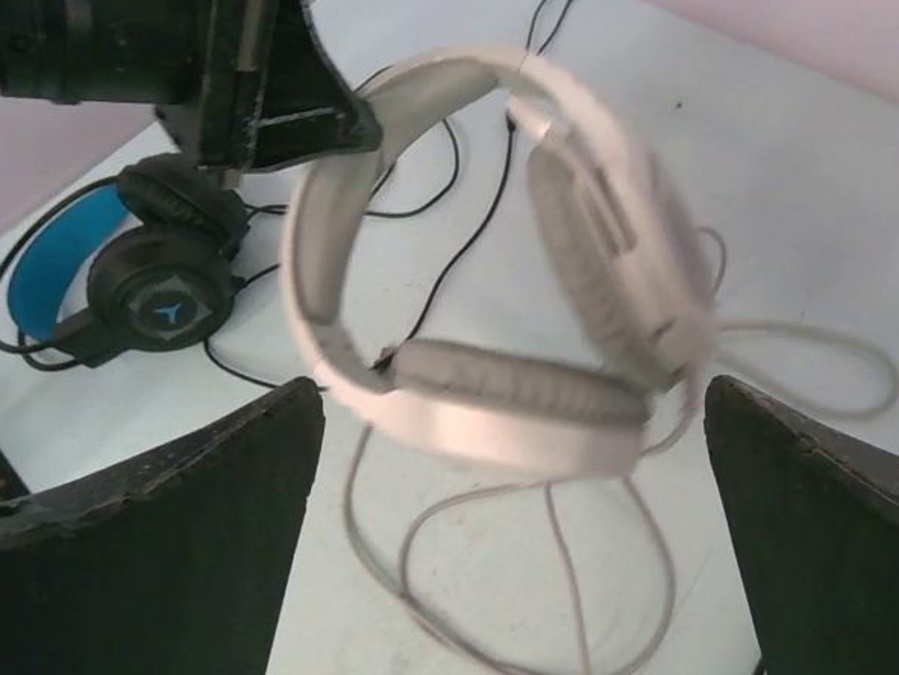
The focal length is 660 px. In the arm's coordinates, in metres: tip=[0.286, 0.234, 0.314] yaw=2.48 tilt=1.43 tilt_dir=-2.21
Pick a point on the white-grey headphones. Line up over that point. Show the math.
White-grey headphones: pixel (541, 417)
Spot straight below the gripper: (576, 591)
Offset right in the picture ≈ -0.001 m
Offset up in the picture ≈ 0.032 m
Picture right, in the arm's axes = (cos(yaw), sin(yaw)) = (cos(2.48), sin(2.48)) = (-0.789, 0.614)
Picture up, in the arm's axes = (-sin(yaw), cos(yaw)) = (-0.614, -0.789)
Move = offset right · picture right + offset up · picture up = -0.001 · (-0.789, 0.614) + 0.032 · (-0.614, -0.789) = (-0.019, -0.026) m
New position = tip + move = (0.286, 0.234) + (-0.019, -0.026) = (0.267, 0.208) m
Length of the move = √((-0.019)² + (-0.026)²) = 0.032 m
Lined up already (within 0.02 m)? 0.032 ≥ 0.02, so no
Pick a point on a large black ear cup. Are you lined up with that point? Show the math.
Large black ear cup: pixel (161, 284)
Spot straight below the gripper: (576, 591)
Offset right in the picture ≈ -0.280 m
Offset up in the picture ≈ 0.195 m
Picture right, in the arm's axes = (cos(yaw), sin(yaw)) = (cos(2.48), sin(2.48)) = (-0.789, 0.614)
Picture up, in the arm's axes = (-sin(yaw), cos(yaw)) = (-0.614, -0.789)
Move = offset right · picture right + offset up · picture up = -0.280 · (-0.789, 0.614) + 0.195 · (-0.614, -0.789) = (0.101, -0.326) m
New position = tip + move = (0.286, 0.234) + (0.101, -0.326) = (0.387, -0.092) m
Length of the move = √(0.101² + (-0.326)²) = 0.341 m
Lined up (within 0.02 m)? 0.341 ≥ 0.02, so no
